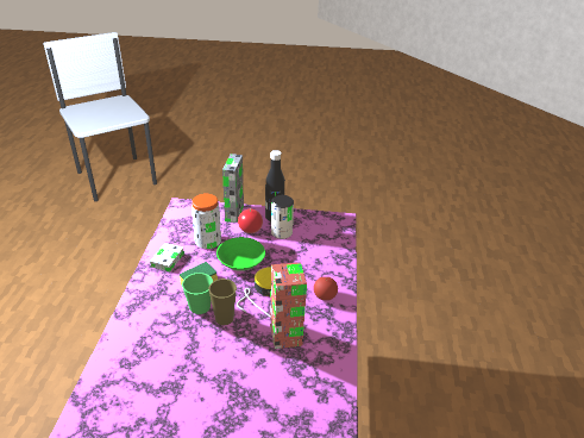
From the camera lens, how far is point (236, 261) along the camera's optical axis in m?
1.435

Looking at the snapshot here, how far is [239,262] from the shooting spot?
4.697 ft

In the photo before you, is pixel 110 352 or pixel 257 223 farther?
pixel 257 223

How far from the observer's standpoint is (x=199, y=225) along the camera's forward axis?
1426mm

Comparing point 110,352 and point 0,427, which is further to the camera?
point 0,427

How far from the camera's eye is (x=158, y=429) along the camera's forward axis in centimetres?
101.4

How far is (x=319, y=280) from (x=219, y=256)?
0.973ft

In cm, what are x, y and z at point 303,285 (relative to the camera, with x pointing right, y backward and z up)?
(2.5, -108.4, -14.2)

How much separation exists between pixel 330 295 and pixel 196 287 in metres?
0.343

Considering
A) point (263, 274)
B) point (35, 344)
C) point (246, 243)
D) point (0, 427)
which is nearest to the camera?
point (263, 274)

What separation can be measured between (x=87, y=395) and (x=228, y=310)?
0.361 m

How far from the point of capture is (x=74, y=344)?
2165 mm

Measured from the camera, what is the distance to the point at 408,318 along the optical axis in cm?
237.8

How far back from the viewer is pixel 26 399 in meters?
1.939

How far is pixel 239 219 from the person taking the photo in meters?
1.518

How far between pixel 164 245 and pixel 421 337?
53.02 inches

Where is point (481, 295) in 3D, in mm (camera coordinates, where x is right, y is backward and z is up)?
(928, -2521, -379)
